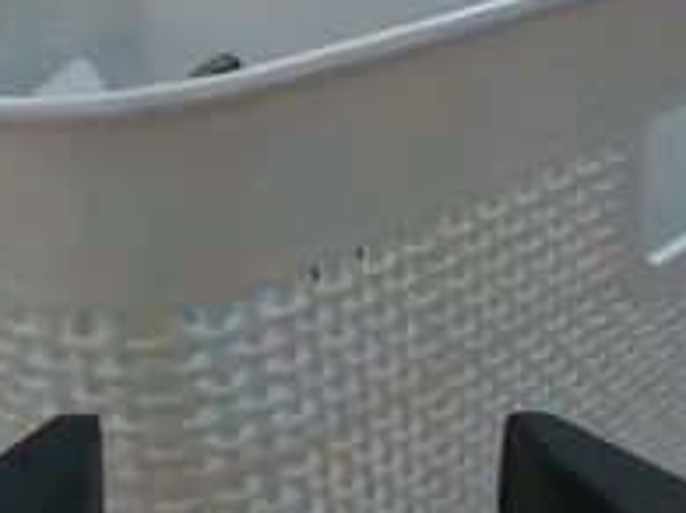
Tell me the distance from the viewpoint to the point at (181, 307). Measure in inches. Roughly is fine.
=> 5 in
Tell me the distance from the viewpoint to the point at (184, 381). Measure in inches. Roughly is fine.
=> 5 in
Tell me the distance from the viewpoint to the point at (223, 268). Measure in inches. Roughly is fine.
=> 5 in
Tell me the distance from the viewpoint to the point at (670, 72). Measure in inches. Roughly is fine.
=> 8 in
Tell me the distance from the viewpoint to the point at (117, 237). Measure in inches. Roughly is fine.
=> 5 in
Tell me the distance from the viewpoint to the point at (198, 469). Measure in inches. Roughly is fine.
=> 6 in
